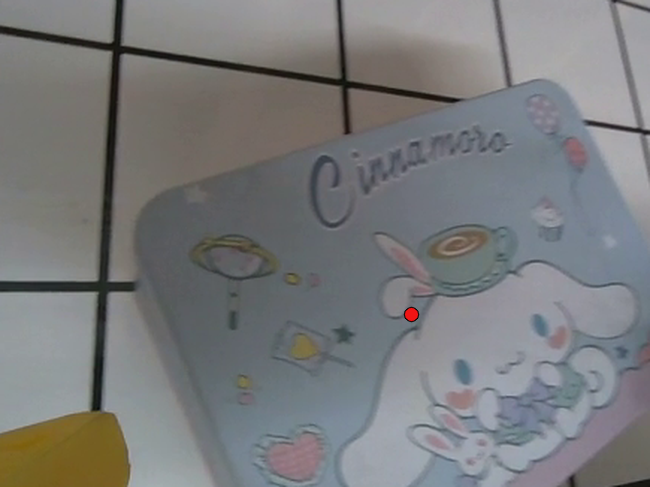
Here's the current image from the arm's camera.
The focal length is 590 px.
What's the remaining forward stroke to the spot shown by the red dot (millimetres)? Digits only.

80

